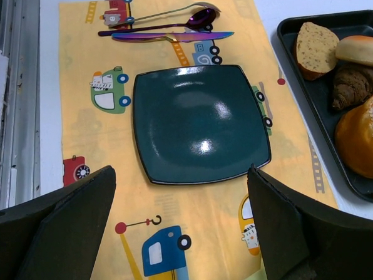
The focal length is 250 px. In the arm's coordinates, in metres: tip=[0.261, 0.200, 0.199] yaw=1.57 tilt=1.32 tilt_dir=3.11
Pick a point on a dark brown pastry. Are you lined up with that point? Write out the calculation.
Dark brown pastry: at (354, 86)
Going straight down, the gripper lands at: (170, 216)
Gap right in the picture ≈ 0.278 m
Gap up in the picture ≈ 0.197 m
Picture right, in the arm's axes = (cos(yaw), sin(yaw)) = (cos(1.57), sin(1.57)) = (0.001, 1.000)
Picture up, in the arm's axes = (-sin(yaw), cos(yaw)) = (-1.000, 0.001)
Move = gap right · picture right + gap up · picture up = 0.278 · (0.001, 1.000) + 0.197 · (-1.000, 0.001) = (-0.197, 0.278) m
New position = tip + move = (0.261, 0.200) + (-0.197, 0.278) = (0.064, 0.478) m
Distance to move = √((-0.197)² + 0.278²) = 0.341 m
Lined up (within 0.02 m)? 0.341 ≥ 0.02, so no
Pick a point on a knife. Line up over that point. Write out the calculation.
Knife: at (172, 37)
Going straight down, the gripper lands at: (170, 216)
Gap right in the picture ≈ -0.009 m
Gap up in the picture ≈ 0.306 m
Picture right, in the arm's axes = (cos(yaw), sin(yaw)) = (cos(1.57), sin(1.57)) = (0.001, 1.000)
Picture up, in the arm's axes = (-sin(yaw), cos(yaw)) = (-1.000, 0.001)
Move = gap right · picture right + gap up · picture up = -0.009 · (0.001, 1.000) + 0.306 · (-1.000, 0.001) = (-0.306, -0.009) m
New position = tip + move = (0.261, 0.200) + (-0.306, -0.009) = (-0.045, 0.191) m
Distance to move = √((-0.306)² + (-0.009)²) = 0.306 m
Lined up already (within 0.02 m)? 0.306 ≥ 0.02, so no
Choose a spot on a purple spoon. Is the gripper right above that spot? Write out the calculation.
Purple spoon: at (201, 18)
Going straight down, the gripper lands at: (170, 216)
Gap right in the picture ≈ 0.040 m
Gap up in the picture ≈ 0.341 m
Picture right, in the arm's axes = (cos(yaw), sin(yaw)) = (cos(1.57), sin(1.57)) = (0.001, 1.000)
Picture up, in the arm's axes = (-sin(yaw), cos(yaw)) = (-1.000, 0.001)
Move = gap right · picture right + gap up · picture up = 0.040 · (0.001, 1.000) + 0.341 · (-1.000, 0.001) = (-0.341, 0.040) m
New position = tip + move = (0.261, 0.200) + (-0.341, 0.040) = (-0.080, 0.240) m
Distance to move = √((-0.341)² + 0.040²) = 0.343 m
Lined up (within 0.02 m)? 0.343 ≥ 0.02, so no
